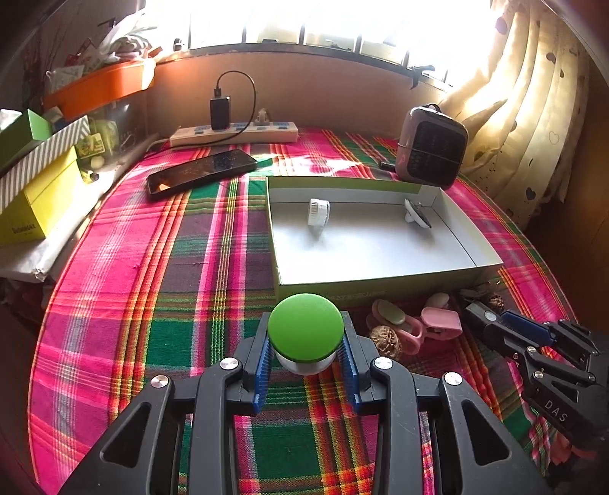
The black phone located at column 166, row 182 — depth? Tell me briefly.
About 26.4 cm.

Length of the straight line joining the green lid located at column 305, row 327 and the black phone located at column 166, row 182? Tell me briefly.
Straight line: 28.1 cm.

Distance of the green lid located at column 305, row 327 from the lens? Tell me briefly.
Roughly 9.9 cm.

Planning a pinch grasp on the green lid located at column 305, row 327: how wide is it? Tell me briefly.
It's about 3.3 cm across.

